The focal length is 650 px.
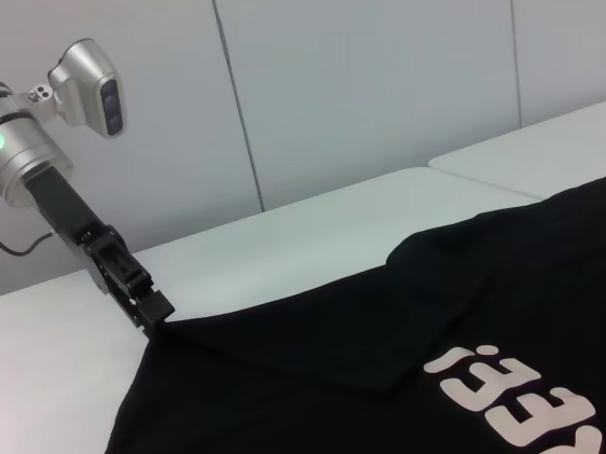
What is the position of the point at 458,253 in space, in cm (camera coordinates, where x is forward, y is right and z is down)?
(55.7, 13.3, 2.3)

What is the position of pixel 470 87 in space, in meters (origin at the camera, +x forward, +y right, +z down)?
(0.909, 0.233, -0.194)

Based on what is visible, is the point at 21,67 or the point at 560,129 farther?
the point at 560,129

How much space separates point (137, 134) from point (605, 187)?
1.713 ft

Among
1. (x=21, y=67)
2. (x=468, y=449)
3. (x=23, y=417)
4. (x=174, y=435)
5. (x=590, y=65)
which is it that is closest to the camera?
(x=468, y=449)

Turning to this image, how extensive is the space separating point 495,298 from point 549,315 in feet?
0.143

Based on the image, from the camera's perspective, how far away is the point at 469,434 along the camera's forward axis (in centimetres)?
34.9

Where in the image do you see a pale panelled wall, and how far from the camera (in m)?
(372,73), 0.858 m

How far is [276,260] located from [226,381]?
0.212m

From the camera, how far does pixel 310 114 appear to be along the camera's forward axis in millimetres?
848

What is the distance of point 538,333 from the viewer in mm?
425

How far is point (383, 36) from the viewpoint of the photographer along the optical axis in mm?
847

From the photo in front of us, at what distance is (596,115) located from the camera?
90.3 centimetres

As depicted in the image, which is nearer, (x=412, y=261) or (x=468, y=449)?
(x=468, y=449)

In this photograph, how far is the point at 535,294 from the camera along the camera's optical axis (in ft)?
1.551

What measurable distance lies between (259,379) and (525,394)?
17.0 cm

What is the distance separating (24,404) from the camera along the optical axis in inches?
19.13

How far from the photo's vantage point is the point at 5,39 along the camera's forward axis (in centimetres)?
71.8
